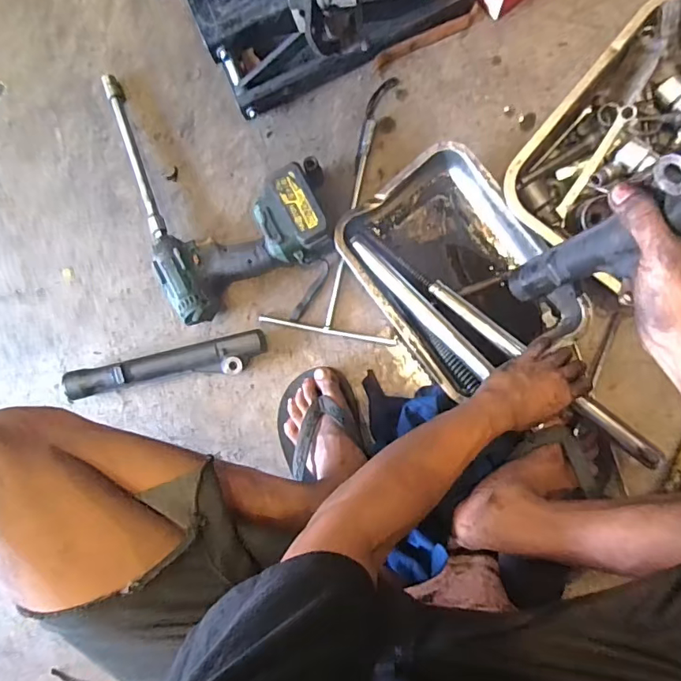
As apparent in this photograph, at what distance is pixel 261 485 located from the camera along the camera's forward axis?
538 millimetres

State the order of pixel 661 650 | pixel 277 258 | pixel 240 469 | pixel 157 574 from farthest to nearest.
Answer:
pixel 277 258 > pixel 240 469 > pixel 157 574 > pixel 661 650

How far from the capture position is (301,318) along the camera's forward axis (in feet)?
2.344

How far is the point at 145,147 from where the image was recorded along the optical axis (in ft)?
2.431

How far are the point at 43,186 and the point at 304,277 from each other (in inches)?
17.15

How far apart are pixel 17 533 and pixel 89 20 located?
79.9 cm

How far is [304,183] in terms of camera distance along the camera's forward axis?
0.659 meters

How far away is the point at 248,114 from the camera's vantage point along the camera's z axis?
2.414 ft

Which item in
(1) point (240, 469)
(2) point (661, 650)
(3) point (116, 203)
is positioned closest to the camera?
(2) point (661, 650)

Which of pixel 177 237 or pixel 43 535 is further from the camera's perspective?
pixel 177 237

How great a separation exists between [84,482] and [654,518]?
1.665 ft

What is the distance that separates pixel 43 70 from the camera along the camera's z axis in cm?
76.8

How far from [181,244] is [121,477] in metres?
0.367

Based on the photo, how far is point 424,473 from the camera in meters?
0.429

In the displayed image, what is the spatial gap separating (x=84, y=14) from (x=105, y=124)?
0.655 feet

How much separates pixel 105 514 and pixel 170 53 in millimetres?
702

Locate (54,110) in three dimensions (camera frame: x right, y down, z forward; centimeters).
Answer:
(-44.3, -35.5, 76.5)

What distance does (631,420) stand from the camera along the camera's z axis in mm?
656

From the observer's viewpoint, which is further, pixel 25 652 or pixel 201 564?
pixel 25 652

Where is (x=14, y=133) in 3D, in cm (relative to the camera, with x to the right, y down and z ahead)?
(-51.0, -32.2, 76.9)

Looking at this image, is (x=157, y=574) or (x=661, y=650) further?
(x=157, y=574)

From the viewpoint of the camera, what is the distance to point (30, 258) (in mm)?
759

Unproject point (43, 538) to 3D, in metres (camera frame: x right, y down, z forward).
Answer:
(-0.232, 0.155, 0.374)
